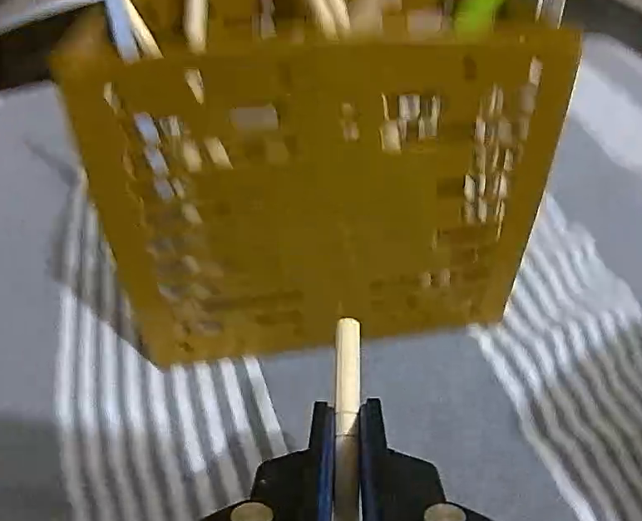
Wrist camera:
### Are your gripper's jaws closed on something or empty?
Closed on something

### Where along the depth axis is the yellow holder at [311, 196], counting from the camera?
17.3 cm.

### What's the depth to the surface at [93, 278]?
23.9 cm.

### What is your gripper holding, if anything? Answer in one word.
Stick

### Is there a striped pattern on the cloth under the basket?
Yes, there is.

